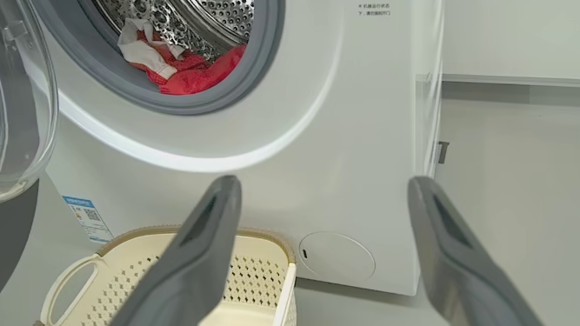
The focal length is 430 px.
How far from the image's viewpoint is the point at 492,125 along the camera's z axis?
3.251 feet

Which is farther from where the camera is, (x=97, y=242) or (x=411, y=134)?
(x=97, y=242)

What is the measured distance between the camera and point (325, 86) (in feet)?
1.50

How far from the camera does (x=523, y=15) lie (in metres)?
0.89

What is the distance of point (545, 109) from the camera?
1.01 metres

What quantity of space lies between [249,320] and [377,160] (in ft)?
1.09

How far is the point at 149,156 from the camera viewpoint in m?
0.61

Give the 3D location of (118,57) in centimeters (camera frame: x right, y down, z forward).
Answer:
(-23.2, -14.3, 59.9)

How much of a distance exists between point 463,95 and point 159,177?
83.7 cm

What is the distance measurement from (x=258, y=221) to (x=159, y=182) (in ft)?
0.51

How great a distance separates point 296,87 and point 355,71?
3.00 inches

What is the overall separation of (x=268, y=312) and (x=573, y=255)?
0.49 metres

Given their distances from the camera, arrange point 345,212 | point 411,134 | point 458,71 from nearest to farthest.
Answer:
point 411,134
point 345,212
point 458,71

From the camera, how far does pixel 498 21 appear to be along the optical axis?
90.9 cm

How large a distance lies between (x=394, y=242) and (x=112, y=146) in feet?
1.35

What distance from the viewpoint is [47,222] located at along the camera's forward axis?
949 mm

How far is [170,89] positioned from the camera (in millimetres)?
569

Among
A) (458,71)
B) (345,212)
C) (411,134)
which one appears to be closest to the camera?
(411,134)

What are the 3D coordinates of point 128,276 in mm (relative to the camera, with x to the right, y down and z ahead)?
(-234, 164, 623)

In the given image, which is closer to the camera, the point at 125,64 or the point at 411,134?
the point at 411,134

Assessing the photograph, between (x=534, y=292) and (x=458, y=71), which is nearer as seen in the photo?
(x=534, y=292)

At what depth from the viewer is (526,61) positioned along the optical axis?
94.0 cm

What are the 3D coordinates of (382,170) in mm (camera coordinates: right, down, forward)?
(105, 8, 490)
